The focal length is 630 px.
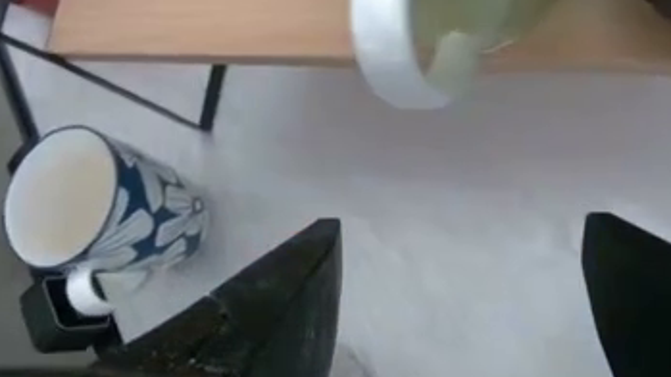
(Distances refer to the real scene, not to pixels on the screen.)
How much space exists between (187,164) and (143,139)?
0.049 m

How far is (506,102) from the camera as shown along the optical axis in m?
0.382

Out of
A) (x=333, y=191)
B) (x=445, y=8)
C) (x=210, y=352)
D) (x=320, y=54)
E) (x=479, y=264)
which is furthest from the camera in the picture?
(x=333, y=191)

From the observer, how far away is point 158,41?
0.309m

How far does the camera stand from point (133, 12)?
320mm

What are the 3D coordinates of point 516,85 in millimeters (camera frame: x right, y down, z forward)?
(114, -65, 381)

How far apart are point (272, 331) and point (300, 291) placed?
0.010 metres

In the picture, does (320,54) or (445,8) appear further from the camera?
(320,54)

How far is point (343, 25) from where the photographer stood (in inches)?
10.35

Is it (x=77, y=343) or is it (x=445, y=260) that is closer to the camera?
(x=445, y=260)

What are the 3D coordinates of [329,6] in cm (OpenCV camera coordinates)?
(-0.2, -7.9, 26.8)

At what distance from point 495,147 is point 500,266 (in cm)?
7.3

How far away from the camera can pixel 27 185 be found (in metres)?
0.385

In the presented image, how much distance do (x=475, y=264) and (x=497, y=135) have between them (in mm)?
80

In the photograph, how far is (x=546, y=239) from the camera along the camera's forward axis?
35.8 cm

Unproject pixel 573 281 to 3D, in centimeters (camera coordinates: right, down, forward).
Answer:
(13.6, 5.3, 34.8)

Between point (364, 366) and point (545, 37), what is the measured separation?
0.242 metres

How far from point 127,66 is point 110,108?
0.037 meters

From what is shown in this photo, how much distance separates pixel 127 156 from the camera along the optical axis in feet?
1.238

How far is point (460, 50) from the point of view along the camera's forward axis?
20.8cm

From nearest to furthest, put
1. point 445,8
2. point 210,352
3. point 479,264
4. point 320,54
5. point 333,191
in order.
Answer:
point 210,352, point 445,8, point 320,54, point 479,264, point 333,191

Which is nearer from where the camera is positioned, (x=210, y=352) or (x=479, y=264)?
(x=210, y=352)

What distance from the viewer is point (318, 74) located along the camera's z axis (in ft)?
1.452
